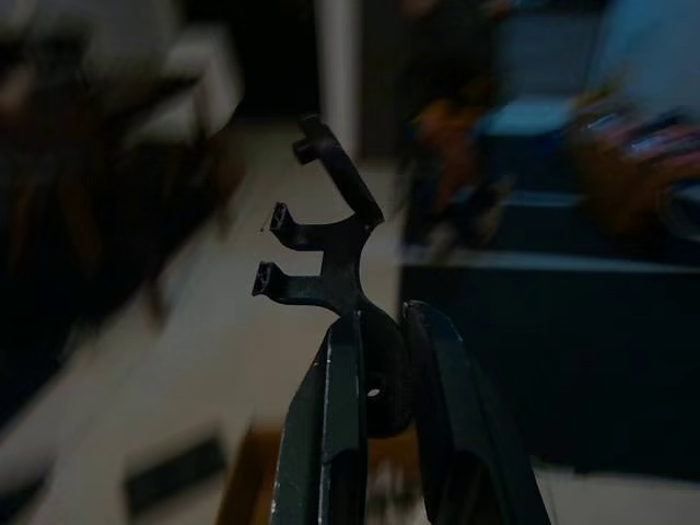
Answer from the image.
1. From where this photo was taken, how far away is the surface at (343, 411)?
Approximately 2.9 in.
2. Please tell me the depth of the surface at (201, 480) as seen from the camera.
Approximately 38.0 in.
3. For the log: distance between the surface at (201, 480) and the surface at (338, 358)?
Approximately 41.1 in.
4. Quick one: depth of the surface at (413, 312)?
Approximately 3.8 in.
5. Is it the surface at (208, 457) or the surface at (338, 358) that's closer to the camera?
The surface at (338, 358).
